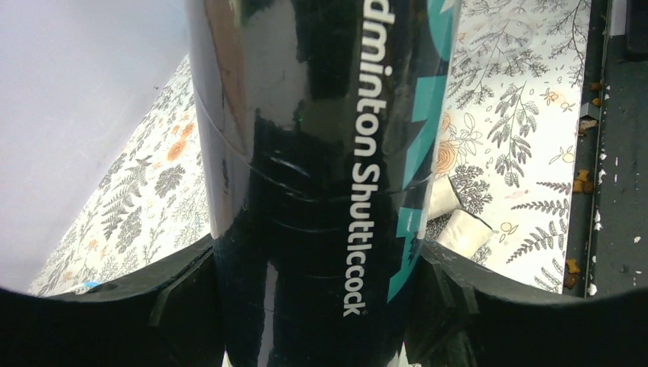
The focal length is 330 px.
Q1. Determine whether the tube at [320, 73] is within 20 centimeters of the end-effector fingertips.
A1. Yep

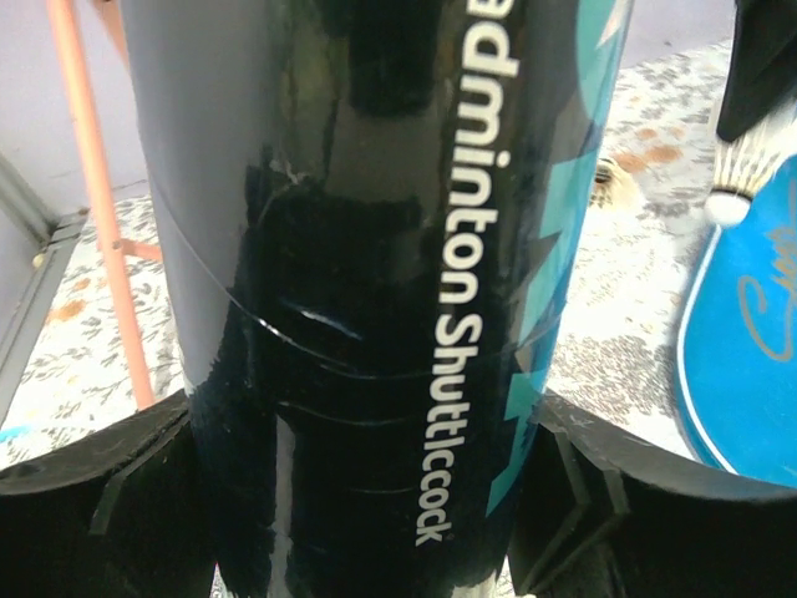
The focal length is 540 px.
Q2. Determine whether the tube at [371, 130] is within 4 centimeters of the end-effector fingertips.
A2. Nope

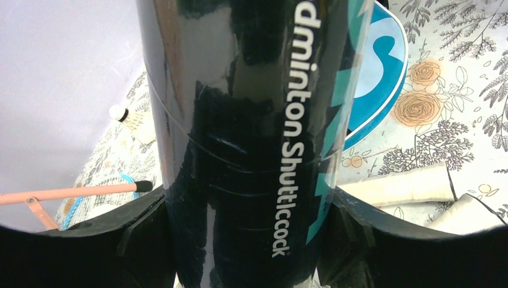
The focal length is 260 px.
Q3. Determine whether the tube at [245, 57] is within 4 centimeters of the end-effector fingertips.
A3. Nope

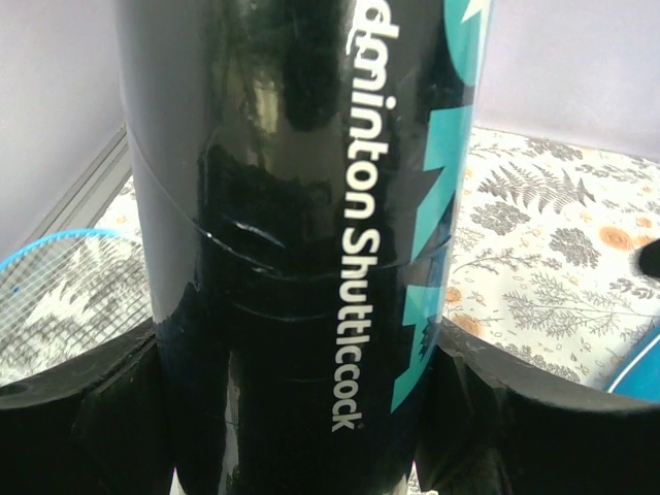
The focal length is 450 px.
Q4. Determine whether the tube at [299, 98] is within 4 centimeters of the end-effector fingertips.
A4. Nope

